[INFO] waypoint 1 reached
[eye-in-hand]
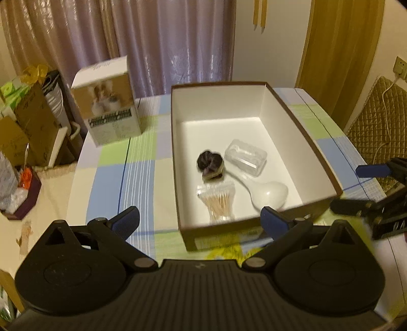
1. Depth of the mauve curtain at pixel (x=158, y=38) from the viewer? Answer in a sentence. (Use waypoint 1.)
I'd say 112.0 centimeters.
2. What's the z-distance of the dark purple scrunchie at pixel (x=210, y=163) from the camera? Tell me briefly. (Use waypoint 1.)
Around 35.7 centimeters.
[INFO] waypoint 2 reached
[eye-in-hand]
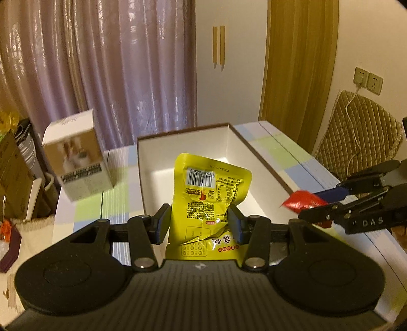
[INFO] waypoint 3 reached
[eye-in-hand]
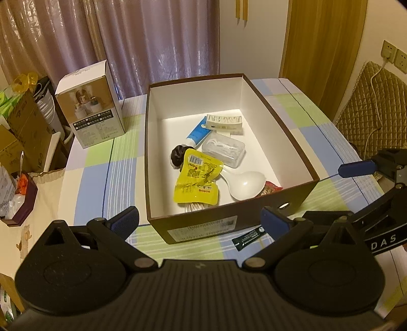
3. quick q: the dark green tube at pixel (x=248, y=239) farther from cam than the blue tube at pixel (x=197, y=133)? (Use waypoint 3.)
No.
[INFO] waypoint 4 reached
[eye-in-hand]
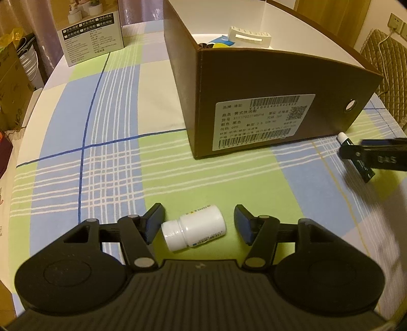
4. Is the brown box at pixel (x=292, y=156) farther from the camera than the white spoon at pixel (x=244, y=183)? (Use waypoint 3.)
No.
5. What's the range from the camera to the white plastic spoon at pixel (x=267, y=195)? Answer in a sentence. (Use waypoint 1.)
I'd say 33.0 centimeters.
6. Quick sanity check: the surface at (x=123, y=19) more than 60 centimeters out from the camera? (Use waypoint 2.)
Yes.
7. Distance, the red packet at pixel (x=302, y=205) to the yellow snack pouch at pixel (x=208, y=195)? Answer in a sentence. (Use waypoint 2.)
The distance is about 12.1 centimeters.
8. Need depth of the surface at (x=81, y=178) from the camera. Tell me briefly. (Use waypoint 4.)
Looks like 17.2 centimeters.
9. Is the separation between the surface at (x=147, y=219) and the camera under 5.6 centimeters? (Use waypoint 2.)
No.
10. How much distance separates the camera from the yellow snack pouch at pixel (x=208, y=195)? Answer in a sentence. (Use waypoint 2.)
I'd estimate 15.5 centimeters.
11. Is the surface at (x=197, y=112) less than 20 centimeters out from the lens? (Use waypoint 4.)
Yes.
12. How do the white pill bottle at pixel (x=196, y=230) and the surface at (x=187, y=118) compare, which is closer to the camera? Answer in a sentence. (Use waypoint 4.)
The white pill bottle at pixel (x=196, y=230) sits closer.
